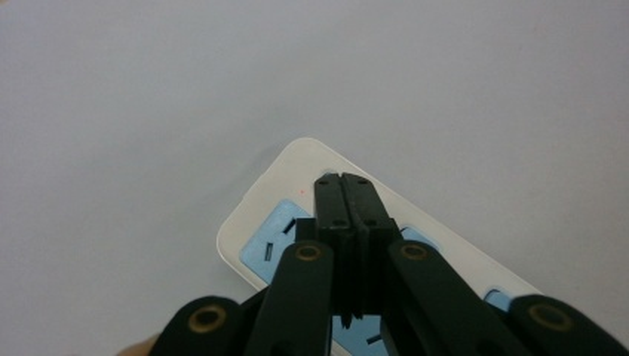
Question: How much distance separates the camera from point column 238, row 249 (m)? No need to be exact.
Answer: 0.14 m

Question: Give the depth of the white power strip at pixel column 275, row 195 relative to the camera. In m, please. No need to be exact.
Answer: 0.15 m

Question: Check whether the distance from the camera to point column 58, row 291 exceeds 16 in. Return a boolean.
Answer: false

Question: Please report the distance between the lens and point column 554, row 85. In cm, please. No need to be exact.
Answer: 19 cm

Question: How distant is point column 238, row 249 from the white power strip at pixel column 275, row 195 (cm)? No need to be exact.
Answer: 3 cm

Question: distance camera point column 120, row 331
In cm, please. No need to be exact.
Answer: 17 cm

